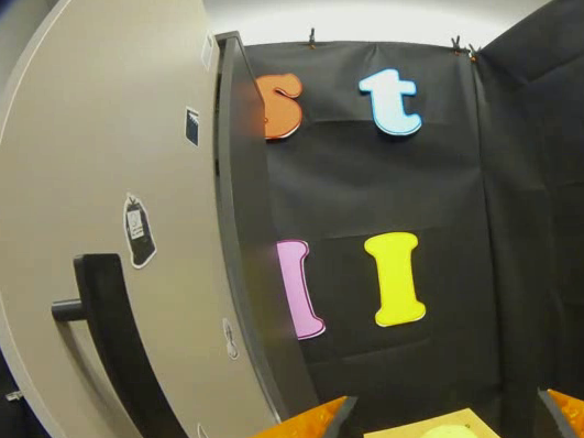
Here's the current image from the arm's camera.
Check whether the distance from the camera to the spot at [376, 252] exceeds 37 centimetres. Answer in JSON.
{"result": true}
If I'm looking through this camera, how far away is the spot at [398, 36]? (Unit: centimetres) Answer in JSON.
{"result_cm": 106.4}
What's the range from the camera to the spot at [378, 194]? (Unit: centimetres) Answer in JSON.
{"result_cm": 94.4}
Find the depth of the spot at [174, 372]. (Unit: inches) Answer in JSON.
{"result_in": 8.1}
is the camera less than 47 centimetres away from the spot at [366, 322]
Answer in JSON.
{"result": false}
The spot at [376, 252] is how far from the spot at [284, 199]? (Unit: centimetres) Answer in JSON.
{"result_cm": 29.5}
